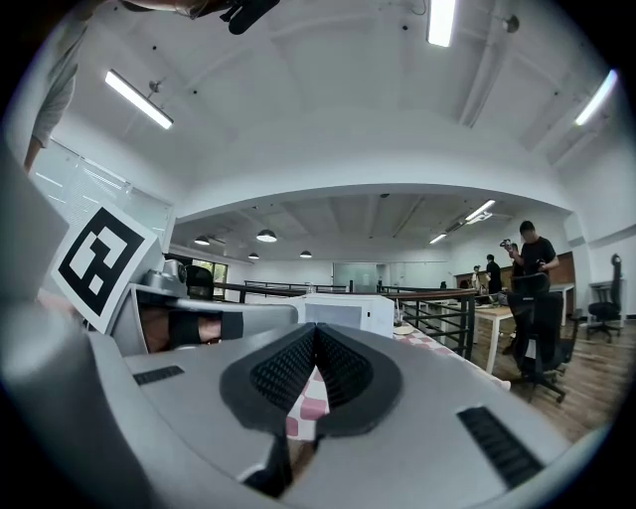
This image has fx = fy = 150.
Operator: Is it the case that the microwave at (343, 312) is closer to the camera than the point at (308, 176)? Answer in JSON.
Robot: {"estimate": true}
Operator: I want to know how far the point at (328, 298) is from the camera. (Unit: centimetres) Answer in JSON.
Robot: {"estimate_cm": 69.2}
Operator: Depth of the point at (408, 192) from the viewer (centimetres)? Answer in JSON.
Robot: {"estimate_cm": 153.8}
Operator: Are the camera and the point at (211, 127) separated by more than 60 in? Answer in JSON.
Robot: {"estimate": true}
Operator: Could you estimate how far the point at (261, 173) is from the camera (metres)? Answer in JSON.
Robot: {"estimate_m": 1.936}
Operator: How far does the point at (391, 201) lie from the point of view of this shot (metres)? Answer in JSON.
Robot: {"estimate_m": 3.609}
